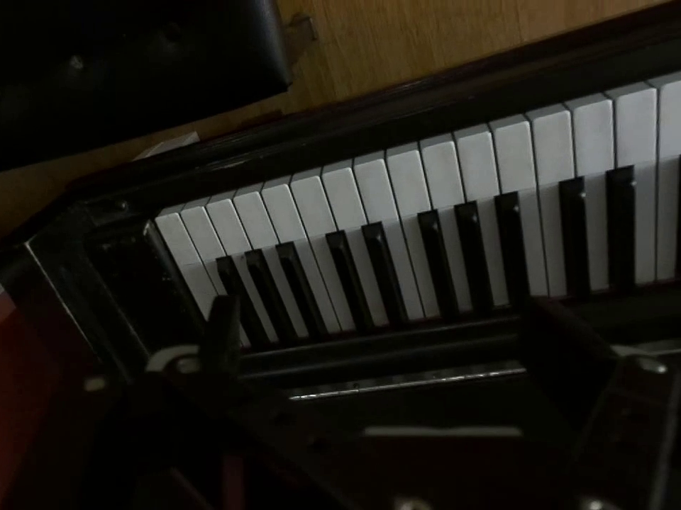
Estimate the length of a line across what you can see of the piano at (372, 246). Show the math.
Real size ≈ 23.0 cm
Edge pixels: (354, 99), (389, 385)
Apparent size = sqrt((389 - 354)^2 + (385 - 99)^2) = 288 px
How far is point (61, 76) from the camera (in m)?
0.659
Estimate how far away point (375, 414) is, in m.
0.413
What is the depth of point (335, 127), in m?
0.381
